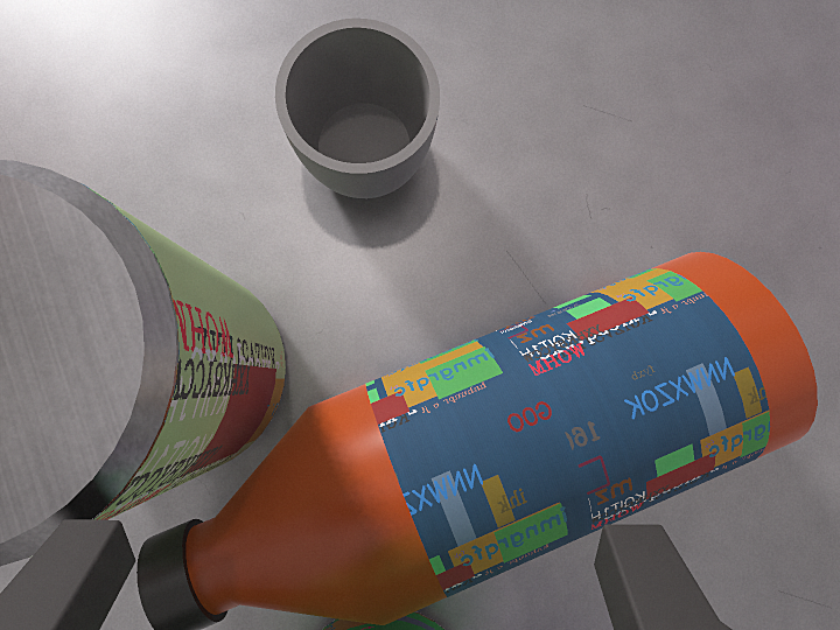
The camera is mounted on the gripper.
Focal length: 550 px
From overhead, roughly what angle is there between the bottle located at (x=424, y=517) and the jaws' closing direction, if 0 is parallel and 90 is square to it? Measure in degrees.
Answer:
22
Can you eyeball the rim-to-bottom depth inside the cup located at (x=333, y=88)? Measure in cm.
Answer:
3.8
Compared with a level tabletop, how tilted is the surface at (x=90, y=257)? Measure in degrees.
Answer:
0
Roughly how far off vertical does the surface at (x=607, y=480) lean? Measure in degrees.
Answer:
66
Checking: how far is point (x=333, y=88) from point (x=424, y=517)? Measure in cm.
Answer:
15.2
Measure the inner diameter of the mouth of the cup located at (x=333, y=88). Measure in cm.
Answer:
4.5
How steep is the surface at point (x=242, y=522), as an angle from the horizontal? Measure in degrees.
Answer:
43
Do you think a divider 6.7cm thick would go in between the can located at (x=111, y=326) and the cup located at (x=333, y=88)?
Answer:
No
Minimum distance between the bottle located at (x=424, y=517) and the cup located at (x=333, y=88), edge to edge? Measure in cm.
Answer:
5.9
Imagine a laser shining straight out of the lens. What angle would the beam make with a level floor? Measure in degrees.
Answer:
82
